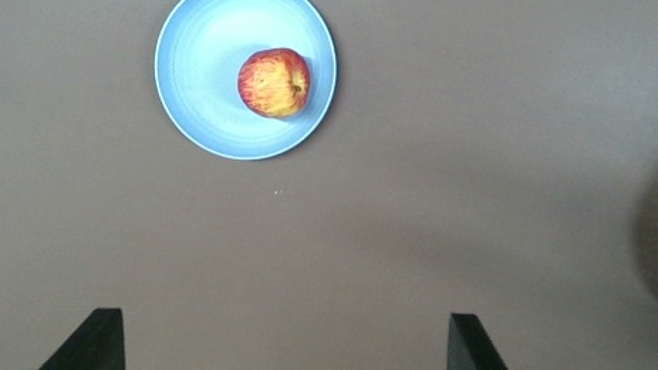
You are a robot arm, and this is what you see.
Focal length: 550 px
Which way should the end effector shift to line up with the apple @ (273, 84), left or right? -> Going by the photo, left.
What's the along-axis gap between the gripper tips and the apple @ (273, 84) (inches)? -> Looks like 15.5 in.
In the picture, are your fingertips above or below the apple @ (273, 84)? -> In the picture, the fingertips are below the apple @ (273, 84).
